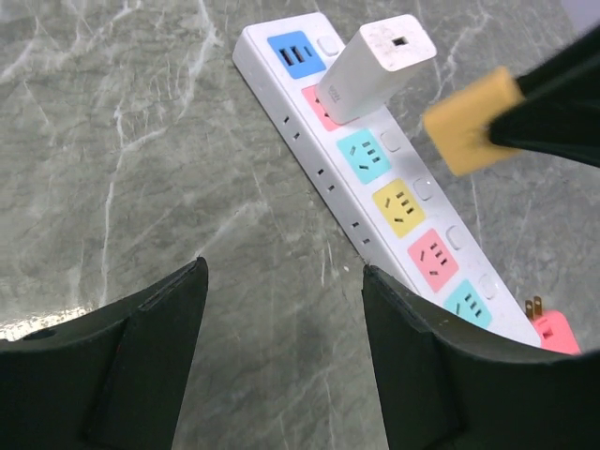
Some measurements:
**Given the gripper's current pointing direction, how far ahead of the fingertips is the yellow plug at x=457, y=121? (in mm)**
approximately 83 mm

**Going 100 mm along the direction the fingers point: short of the white plug block at x=397, y=216 still? Yes or no?**
no

**For alignment with the yellow plug at x=457, y=121, what lateral step should the arm take? (in mm)**
87 mm right

